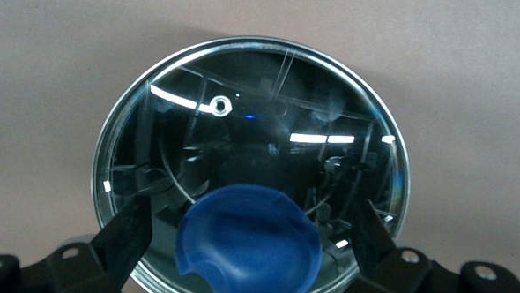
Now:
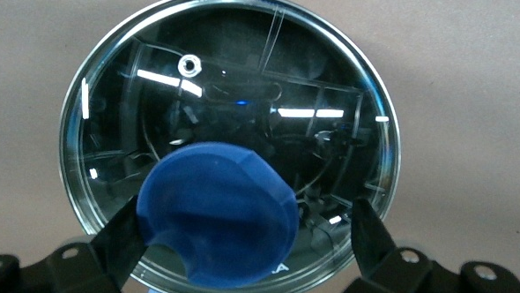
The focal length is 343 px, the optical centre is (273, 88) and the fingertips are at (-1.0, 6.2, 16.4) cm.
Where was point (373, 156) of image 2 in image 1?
[380, 181]
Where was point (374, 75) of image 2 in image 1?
[382, 107]
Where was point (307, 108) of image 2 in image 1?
[319, 134]
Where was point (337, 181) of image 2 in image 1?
[345, 206]
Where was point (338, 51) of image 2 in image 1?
[348, 85]
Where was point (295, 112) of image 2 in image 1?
[308, 137]
